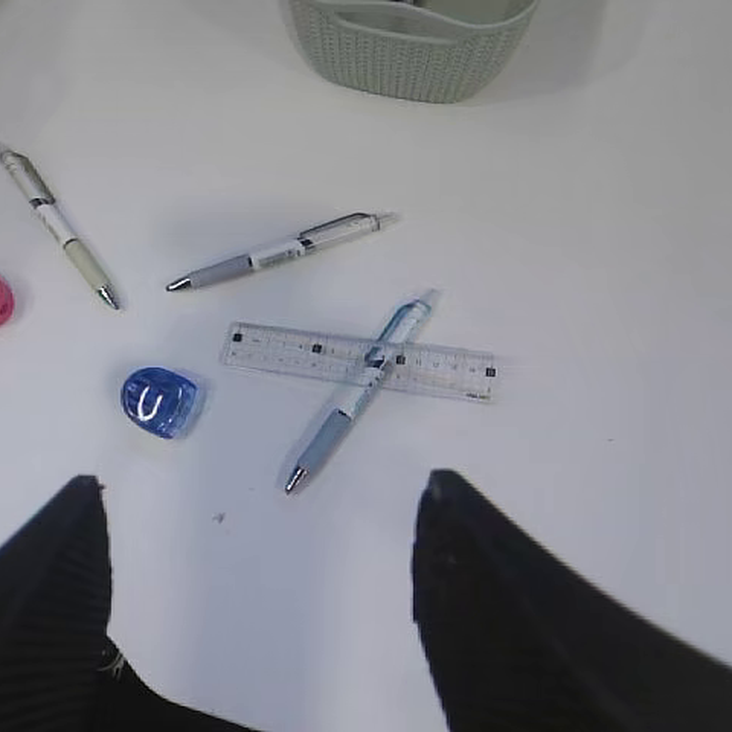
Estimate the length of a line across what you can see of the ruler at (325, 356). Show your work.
Real span ≈ 16.0 cm
Opposite edges: (226, 344), (497, 378)
Apparent span = √((497 − 226)² + (378 − 344)²) = 273 px
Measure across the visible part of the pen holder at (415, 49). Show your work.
Real span ≈ 12.5 cm
Opposite edges: (305, 51), (511, 51)
Apparent span = 511 − 305 = 206 px
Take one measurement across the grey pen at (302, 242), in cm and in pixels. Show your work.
Real span ≈ 14.9 cm
Opposite edges: (166, 288), (392, 213)
Apparent span = √((392 − 166)² + (288 − 213)²) = 238 px
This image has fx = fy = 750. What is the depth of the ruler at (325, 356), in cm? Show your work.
Depth = focal length × real span / apparent span = 750 × 16.0 / 273 = 44.0 cm
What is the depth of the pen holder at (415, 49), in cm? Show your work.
Depth = focal length × real span / apparent span = 750 × 12.5 / 206 = 45.5 cm
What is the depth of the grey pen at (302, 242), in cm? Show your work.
Depth = focal length × real span / apparent span = 750 × 14.9 / 238 = 47.0 cm
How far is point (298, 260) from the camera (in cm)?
46.8
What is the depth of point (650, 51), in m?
0.489
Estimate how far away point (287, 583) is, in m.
0.411
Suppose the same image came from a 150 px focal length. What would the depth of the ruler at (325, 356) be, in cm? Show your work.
Depth = focal length × real span / apparent span = 150 × 16.0 / 273 = 8.8 cm
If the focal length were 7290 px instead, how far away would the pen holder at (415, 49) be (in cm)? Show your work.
Depth = focal length × real span / apparent span = 7290 × 12.5 / 206 = 442.4 cm
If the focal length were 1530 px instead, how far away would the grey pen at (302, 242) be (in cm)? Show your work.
Depth = focal length × real span / apparent span = 1530 × 14.9 / 238 = 95.8 cm
